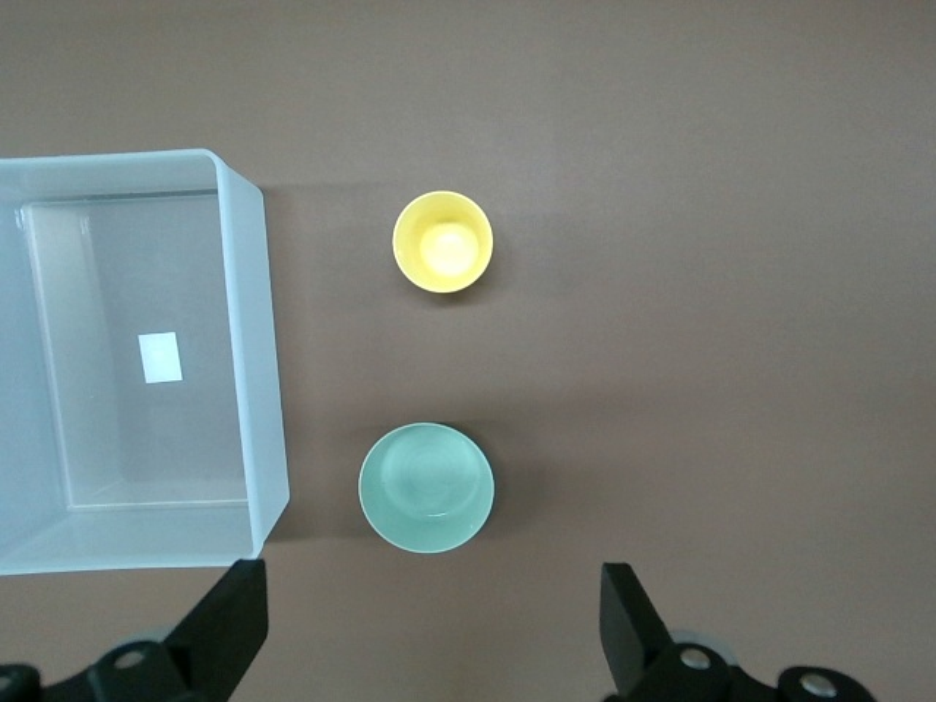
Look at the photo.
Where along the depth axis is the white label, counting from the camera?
52.8 cm
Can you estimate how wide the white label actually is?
3.4 cm
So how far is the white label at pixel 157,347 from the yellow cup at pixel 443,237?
28.8 cm
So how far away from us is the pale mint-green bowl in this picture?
54.4 cm
